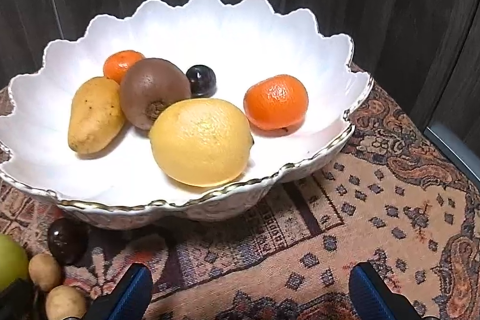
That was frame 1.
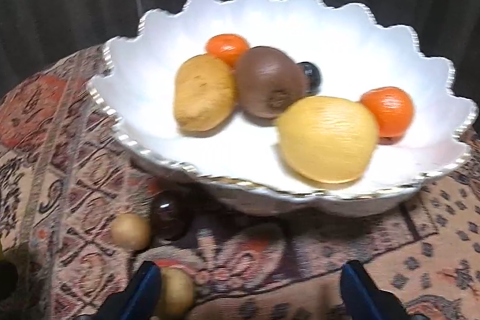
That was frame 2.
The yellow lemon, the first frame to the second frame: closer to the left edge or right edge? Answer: right edge
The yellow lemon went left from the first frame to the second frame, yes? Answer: no
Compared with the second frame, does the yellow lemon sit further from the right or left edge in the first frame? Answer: right
